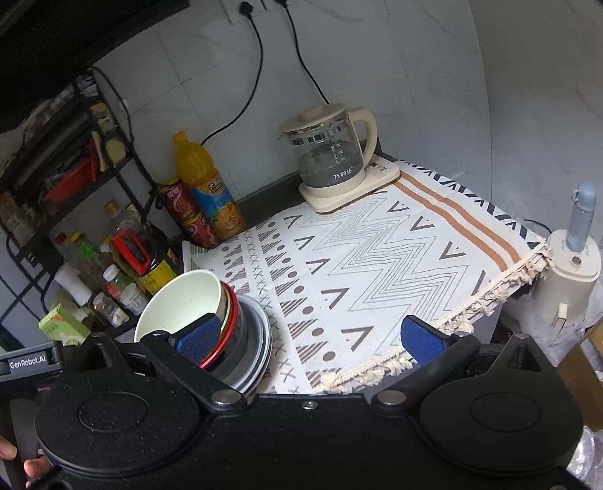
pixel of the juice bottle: 207,189
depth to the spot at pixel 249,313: 392 millimeters
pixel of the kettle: 332,155
